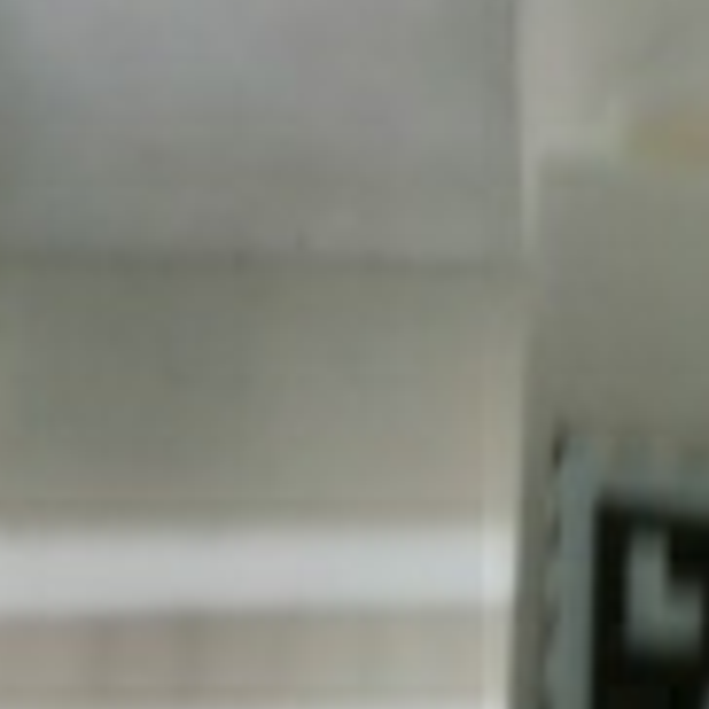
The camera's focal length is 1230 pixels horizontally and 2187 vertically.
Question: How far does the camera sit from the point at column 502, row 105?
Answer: 14.4 cm

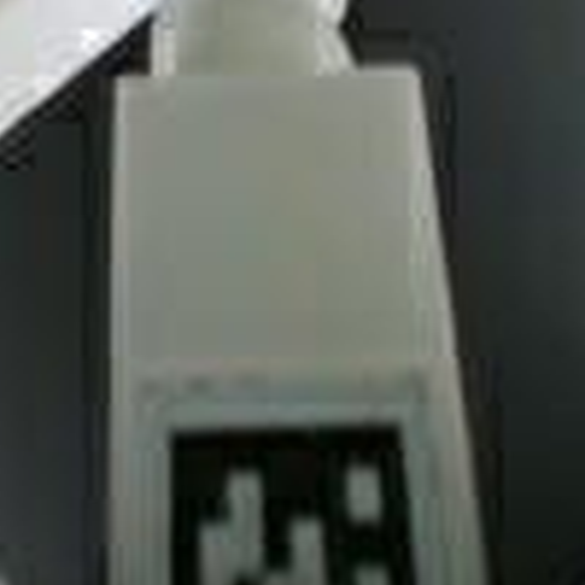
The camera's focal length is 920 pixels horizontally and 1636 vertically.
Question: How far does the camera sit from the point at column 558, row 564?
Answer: 48.9 cm

